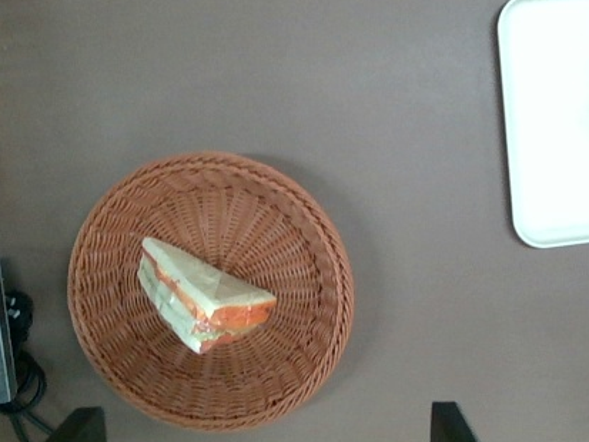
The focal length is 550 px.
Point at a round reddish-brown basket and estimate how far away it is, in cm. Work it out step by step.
Position in the image: (298, 361)
Edges: (110, 190), (312, 393)
Size in pixels = sqrt((312 - 110)^2 + (393 - 190)^2) = 286 px
Real size: about 28.9 cm
Depth = focal length * real size / size in pixels = 550 * 28.9 / 286 = 55.6 cm
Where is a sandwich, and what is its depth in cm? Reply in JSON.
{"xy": [201, 294], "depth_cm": 49.7}
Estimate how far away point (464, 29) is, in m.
0.57
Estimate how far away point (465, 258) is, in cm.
60.9
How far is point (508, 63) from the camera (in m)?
0.57
